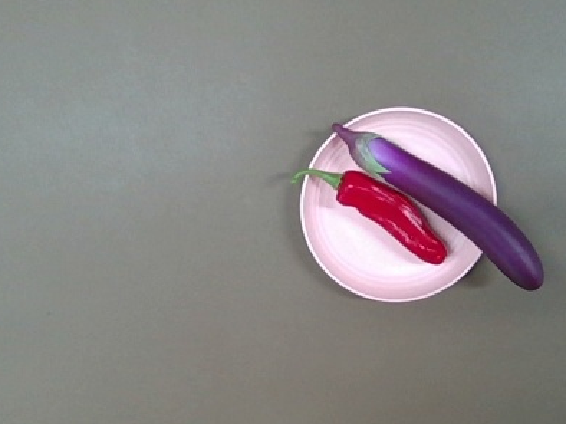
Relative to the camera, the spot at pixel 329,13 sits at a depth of 58.2 centimetres.
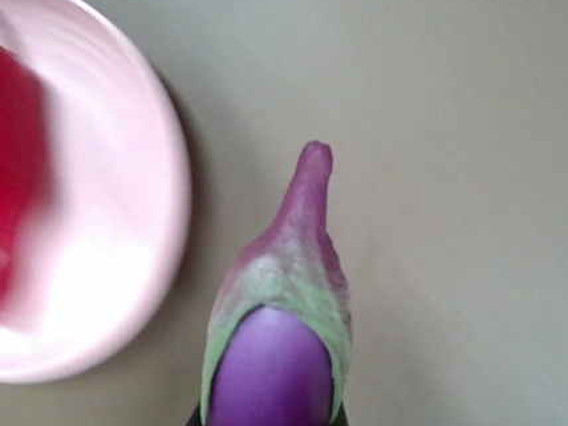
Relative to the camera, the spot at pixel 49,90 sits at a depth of 27.2 centimetres.
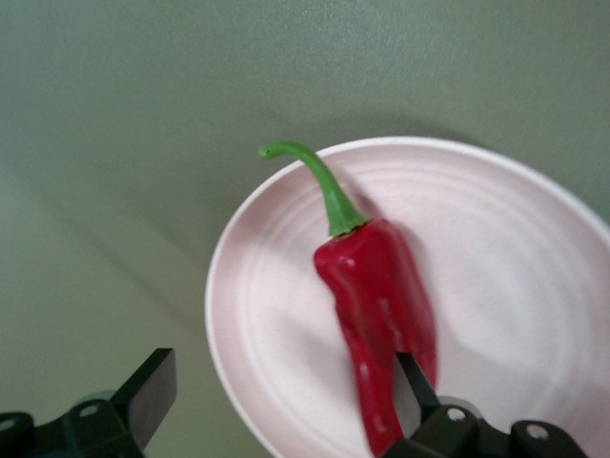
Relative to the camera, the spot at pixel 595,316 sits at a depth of 14.7 centimetres.
